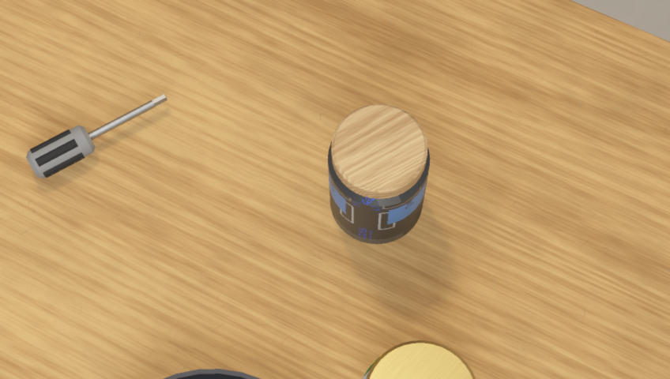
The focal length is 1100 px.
Q1. For this image, determine the depth of the jar near column 378, row 173.
(1) 0.666m (2) 1.124m (3) 1.896m (4) 3.199m
A1. (1) 0.666m

Q2. I'd like the distance from the camera to the screwdriver near column 77, row 143.
(1) 1.201m (2) 1.892m (3) 0.763m (4) 0.484m
A2. (3) 0.763m

Q3. Distance, the screwdriver near column 77, row 143 to the jar near column 378, row 173?
(1) 0.228m (2) 0.148m (3) 0.096m
A3. (1) 0.228m

Q4. If you stretched a string from the point at column 340, row 178 straight to the point at column 421, row 186, how long would it be?
(1) 0.093m (2) 0.052m (3) 0.167m
A4. (2) 0.052m

Q5. How far off is the point at column 227, row 371 from the point at column 461, row 62?
(1) 0.534m (2) 0.287m (3) 0.154m (4) 0.996m
A5. (2) 0.287m

